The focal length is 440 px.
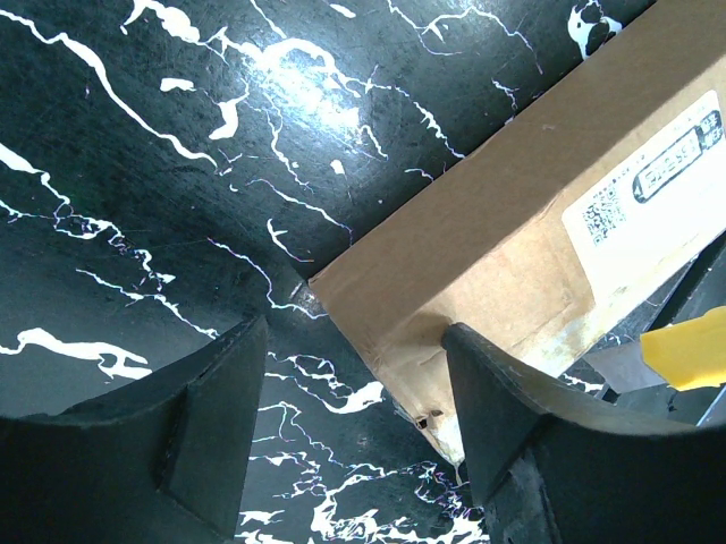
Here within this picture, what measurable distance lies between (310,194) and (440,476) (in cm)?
20.3

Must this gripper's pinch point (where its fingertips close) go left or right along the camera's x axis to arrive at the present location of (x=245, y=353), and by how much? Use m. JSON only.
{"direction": "left", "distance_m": 0.031}

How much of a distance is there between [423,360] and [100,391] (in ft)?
0.447

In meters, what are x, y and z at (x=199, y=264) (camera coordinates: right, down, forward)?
(-0.068, -0.005, 0.182)

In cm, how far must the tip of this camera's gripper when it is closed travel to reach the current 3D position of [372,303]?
1.5

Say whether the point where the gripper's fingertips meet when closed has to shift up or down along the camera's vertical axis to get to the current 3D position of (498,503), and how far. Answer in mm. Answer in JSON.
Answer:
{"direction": "down", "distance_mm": 31}

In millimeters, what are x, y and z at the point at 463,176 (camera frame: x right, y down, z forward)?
(44, -44, 196)

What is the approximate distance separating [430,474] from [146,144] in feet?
0.798

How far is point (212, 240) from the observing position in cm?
18.1

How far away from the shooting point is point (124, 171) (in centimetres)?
16.0

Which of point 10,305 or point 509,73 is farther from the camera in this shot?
point 509,73

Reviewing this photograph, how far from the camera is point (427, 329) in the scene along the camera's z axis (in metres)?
0.148

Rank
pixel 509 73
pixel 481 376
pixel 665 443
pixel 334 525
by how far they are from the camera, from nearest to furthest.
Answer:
pixel 665 443 < pixel 481 376 < pixel 509 73 < pixel 334 525

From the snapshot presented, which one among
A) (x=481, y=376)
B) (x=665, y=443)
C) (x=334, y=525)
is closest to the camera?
(x=665, y=443)

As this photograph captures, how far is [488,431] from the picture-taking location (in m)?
0.104

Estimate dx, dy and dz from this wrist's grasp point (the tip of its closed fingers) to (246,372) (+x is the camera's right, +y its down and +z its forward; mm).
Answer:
(-31, 7, -27)

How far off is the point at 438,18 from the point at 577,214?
10.2cm

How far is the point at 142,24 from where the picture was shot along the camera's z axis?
14.8 centimetres

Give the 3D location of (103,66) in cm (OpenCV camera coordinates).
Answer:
(-8.8, -7.1, 14.8)

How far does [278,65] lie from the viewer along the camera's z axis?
0.551ft

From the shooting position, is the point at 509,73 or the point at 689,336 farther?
the point at 509,73

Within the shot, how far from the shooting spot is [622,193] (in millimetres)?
157

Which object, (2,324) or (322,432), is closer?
(2,324)

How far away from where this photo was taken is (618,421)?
0.070 meters

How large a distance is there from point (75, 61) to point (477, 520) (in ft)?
1.144

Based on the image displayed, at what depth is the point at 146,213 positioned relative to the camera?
0.168 m

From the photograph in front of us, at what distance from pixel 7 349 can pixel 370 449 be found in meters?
0.178
